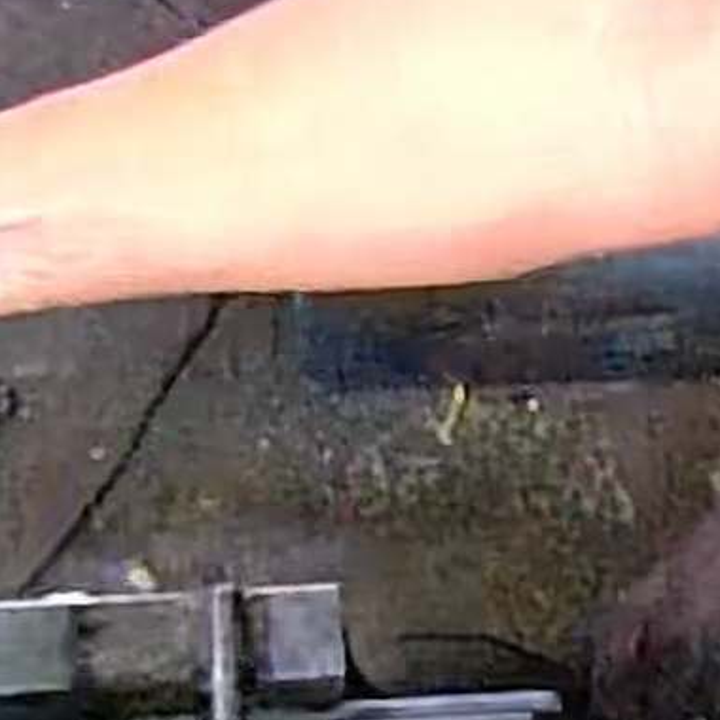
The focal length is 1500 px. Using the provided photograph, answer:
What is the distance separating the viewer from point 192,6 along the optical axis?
166.6 centimetres

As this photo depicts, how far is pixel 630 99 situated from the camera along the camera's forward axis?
32.3 centimetres

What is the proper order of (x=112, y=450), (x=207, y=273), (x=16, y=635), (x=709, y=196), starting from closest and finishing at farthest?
1. (x=709, y=196)
2. (x=207, y=273)
3. (x=16, y=635)
4. (x=112, y=450)

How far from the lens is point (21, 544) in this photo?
135.0 centimetres

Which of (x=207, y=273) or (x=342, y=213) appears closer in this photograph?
(x=342, y=213)

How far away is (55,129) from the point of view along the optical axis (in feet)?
1.384

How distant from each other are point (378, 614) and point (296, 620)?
0.733 metres

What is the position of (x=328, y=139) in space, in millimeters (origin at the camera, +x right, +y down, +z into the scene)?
(-8, -55, 371)

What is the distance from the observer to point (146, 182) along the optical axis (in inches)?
15.85

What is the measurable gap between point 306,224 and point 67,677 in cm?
34.2

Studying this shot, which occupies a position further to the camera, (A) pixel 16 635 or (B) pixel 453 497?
(B) pixel 453 497

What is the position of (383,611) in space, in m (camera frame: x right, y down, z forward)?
(0.020, 0.224, 1.389)

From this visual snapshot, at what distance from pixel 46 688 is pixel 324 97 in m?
0.371

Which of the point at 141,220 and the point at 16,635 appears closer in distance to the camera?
the point at 141,220

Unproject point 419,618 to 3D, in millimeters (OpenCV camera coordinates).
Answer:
(52, 231, 1390)

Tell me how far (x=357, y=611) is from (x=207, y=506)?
0.165 metres

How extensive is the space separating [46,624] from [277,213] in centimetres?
33.6

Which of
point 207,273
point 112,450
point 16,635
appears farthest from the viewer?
point 112,450

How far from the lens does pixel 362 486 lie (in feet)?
4.532

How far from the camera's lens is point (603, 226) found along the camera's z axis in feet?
1.133

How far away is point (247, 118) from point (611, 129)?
0.101 m

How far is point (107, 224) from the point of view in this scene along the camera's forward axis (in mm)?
412

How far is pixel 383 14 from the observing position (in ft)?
1.187
